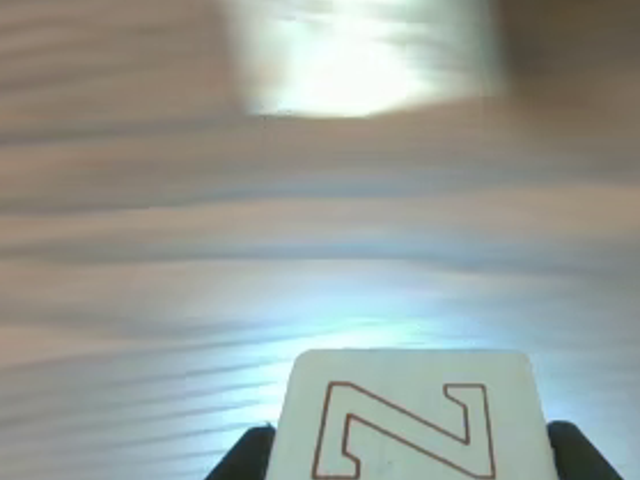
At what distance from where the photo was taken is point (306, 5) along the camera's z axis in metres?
0.17

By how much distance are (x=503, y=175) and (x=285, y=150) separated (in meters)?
0.05

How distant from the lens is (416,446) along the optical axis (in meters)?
0.08

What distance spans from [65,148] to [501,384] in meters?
0.15

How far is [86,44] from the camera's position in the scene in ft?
0.63

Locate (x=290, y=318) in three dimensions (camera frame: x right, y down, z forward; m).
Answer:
(-0.007, 0.020, 0.192)

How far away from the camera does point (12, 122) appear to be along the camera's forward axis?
20.2 cm

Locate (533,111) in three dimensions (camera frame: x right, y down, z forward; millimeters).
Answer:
(49, -29, 164)

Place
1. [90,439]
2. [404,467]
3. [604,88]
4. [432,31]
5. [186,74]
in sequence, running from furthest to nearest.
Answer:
1. [90,439]
2. [186,74]
3. [604,88]
4. [432,31]
5. [404,467]

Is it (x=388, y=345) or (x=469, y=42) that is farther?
(x=388, y=345)

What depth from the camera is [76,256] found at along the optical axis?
0.675 feet

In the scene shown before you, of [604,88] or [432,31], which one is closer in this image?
[432,31]

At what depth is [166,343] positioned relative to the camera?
204 millimetres

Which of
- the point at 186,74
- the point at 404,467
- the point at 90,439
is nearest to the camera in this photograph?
the point at 404,467

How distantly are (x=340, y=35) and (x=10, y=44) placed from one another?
0.10m

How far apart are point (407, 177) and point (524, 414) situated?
0.318 feet

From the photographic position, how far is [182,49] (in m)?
0.18

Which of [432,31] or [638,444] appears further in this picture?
[638,444]

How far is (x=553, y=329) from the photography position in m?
0.17

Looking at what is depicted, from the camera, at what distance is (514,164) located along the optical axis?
0.17 m

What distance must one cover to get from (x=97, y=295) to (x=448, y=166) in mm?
101

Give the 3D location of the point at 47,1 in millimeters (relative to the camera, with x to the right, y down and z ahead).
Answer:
(-68, -60, 192)

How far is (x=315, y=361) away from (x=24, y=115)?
0.456 ft
